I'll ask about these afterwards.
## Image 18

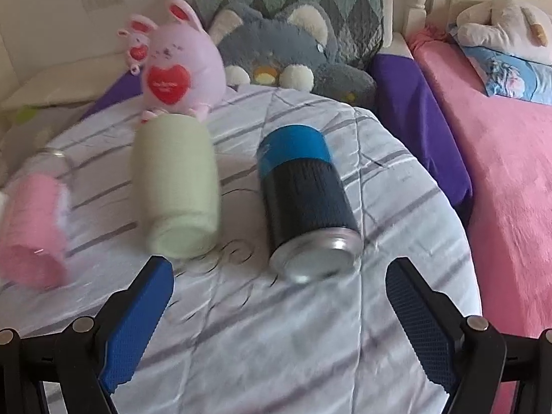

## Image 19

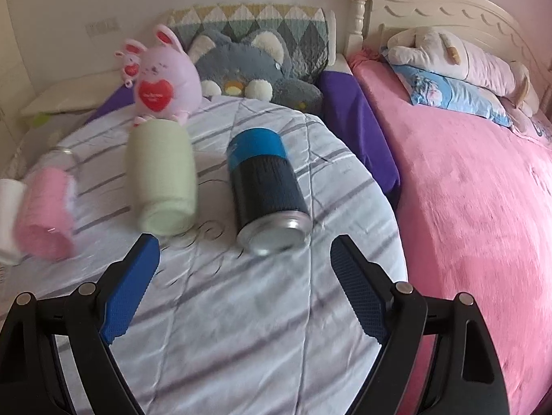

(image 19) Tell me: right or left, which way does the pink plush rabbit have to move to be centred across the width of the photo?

right

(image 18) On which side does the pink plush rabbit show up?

left

